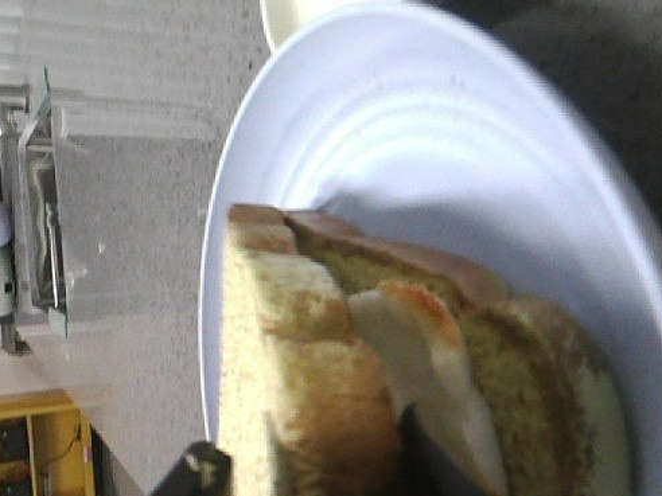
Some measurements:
If a robot sorting these two by position mixed up its rule and ordered them right-to-left instead of left-to-right, which comes first, the bread seen at (275, 405) or the egg seen at (415, 338)? the egg
In the camera image, the egg seen at (415, 338) is absent from which side of the bread seen at (275, 405): left or right? left
